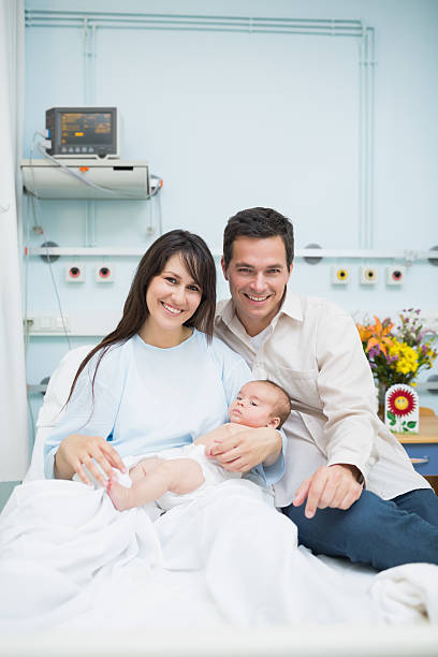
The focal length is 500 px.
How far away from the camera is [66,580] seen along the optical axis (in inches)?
38.3

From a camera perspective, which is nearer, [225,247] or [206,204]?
[225,247]

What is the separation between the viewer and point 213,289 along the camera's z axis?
1.64 metres

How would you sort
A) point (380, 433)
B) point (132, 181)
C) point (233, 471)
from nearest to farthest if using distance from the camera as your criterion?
point (233, 471)
point (380, 433)
point (132, 181)

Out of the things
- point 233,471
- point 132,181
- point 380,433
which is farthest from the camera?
point 132,181

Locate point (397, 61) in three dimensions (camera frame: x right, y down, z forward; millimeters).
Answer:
(1056, -1576, 2945)

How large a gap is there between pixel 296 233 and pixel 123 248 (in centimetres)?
100

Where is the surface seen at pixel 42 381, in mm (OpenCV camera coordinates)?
(-992, 299, 2801)

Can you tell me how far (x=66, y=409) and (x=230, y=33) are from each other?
238 cm

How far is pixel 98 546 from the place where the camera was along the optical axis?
1.07 m

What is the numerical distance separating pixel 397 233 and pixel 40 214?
207 centimetres

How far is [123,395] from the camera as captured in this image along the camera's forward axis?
1.55 meters

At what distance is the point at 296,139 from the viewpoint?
9.54ft

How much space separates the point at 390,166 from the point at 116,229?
64.9 inches

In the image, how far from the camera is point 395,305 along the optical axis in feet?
9.62

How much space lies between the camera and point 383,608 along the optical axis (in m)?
0.92

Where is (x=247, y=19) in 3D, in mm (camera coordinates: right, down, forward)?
(163, -1767, 2854)

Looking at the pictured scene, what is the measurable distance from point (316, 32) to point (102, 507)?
286 centimetres

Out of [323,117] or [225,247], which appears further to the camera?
[323,117]

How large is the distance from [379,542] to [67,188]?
7.23 ft

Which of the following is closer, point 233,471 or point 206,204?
point 233,471

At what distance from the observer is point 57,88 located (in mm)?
2801

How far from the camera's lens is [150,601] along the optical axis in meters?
0.98
